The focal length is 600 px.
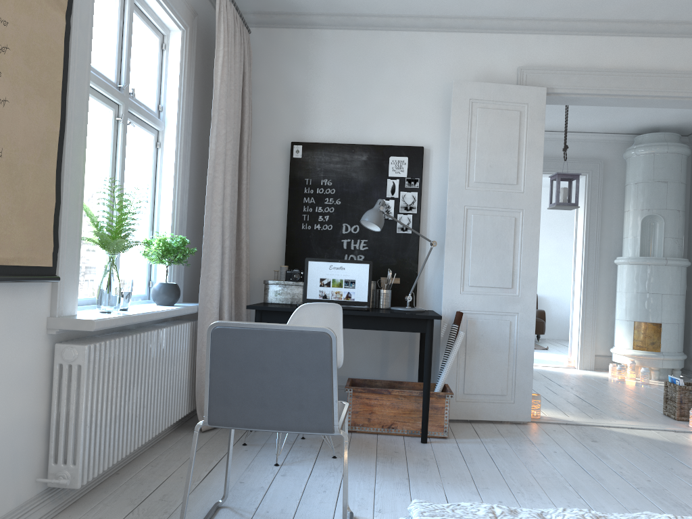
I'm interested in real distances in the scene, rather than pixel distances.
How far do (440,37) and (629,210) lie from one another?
3.72 metres

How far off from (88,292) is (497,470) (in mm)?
2213

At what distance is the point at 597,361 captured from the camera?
7.13 metres

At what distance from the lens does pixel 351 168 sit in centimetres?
427

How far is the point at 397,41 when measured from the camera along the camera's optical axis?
4318mm

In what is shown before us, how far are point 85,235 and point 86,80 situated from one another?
0.71m

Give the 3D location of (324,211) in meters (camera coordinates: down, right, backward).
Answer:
(-0.42, -0.16, -4.28)

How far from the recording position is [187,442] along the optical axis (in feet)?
10.8

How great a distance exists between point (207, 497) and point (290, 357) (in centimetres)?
98

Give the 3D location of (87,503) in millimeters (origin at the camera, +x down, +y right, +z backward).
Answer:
(933, -1037, -2404)

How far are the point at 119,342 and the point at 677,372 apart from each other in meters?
6.18

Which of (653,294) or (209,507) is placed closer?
(209,507)

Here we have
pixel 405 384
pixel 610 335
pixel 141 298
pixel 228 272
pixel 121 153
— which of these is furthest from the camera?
pixel 610 335

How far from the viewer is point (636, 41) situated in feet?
13.8

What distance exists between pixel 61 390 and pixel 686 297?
6.98 m

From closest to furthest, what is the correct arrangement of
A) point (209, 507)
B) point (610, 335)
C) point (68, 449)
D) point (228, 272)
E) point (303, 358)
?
point (303, 358) < point (68, 449) < point (209, 507) < point (228, 272) < point (610, 335)

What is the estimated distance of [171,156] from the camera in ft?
11.5

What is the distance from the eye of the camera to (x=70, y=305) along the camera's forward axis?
7.78 feet

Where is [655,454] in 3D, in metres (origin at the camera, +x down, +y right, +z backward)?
(1.09, 1.84, -3.55)

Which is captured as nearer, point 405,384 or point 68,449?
point 68,449

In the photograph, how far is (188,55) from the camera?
141 inches

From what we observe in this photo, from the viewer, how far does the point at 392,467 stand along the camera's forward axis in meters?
3.06

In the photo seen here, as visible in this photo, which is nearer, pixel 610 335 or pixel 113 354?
pixel 113 354
